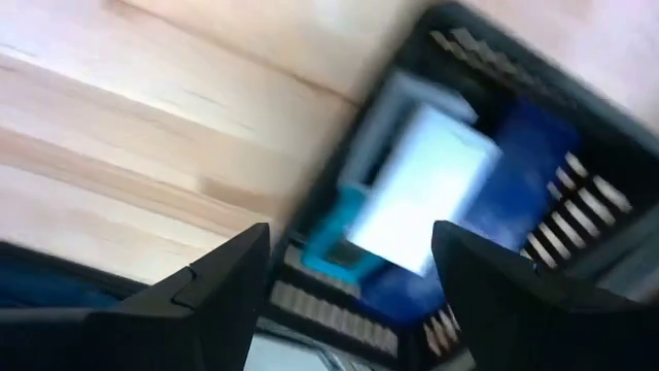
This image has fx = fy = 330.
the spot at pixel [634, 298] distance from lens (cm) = 19
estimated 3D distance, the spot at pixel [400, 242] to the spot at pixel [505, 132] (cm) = 7
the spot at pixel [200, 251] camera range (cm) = 25
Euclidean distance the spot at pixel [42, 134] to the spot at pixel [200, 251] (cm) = 13
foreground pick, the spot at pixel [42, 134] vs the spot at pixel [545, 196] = spot at pixel [545, 196]
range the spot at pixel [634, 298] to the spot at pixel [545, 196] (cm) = 10
